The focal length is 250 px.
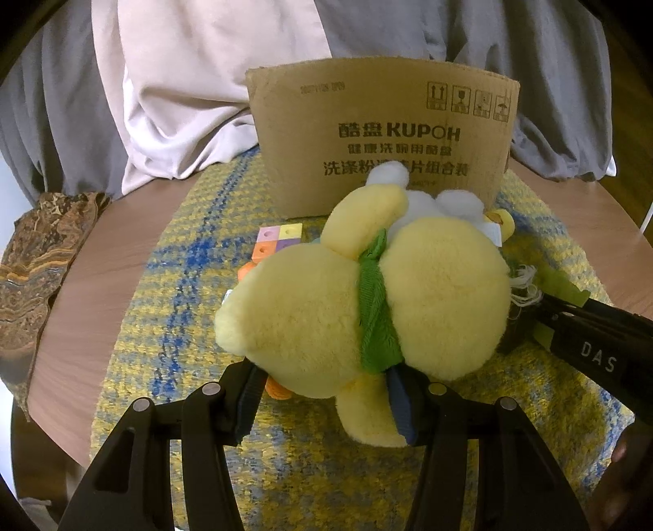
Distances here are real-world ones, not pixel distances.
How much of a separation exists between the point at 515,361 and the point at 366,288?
0.14 metres

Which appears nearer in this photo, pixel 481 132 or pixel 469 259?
pixel 469 259

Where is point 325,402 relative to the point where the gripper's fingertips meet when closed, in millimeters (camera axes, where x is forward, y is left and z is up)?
(7, -1, -40)

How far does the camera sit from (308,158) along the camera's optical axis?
196 mm

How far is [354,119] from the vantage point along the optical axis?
0.548ft

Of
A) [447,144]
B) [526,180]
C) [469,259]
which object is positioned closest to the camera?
[469,259]

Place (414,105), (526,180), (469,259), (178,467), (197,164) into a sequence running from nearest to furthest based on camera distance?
(469,259), (178,467), (414,105), (526,180), (197,164)

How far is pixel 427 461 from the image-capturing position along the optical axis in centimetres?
4.7

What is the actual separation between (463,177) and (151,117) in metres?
0.48

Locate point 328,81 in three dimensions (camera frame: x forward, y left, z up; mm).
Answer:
(143, -3, 142)

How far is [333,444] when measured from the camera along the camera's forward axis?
120mm

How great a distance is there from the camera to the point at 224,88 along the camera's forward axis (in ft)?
1.11

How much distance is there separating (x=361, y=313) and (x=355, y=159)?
0.510 ft

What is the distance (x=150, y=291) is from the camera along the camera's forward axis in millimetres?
214

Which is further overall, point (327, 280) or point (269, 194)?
point (269, 194)

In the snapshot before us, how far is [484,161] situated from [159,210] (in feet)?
1.45

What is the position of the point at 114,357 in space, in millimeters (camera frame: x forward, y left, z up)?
(165, 196, -75)

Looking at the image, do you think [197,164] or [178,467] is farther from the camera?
[197,164]

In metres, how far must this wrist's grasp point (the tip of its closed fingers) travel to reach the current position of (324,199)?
0.15

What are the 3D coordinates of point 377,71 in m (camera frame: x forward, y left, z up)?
(0.133, -0.038, 0.148)

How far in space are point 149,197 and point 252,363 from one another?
18.53 inches

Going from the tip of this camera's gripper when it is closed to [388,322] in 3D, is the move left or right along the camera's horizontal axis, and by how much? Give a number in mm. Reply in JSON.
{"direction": "right", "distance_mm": 22}

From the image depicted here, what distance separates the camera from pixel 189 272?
22.3 cm

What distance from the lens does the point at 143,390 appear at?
146 mm

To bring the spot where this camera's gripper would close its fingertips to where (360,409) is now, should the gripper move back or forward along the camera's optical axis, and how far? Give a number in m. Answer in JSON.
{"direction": "back", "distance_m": 0.041}

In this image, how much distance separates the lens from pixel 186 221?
28.6cm
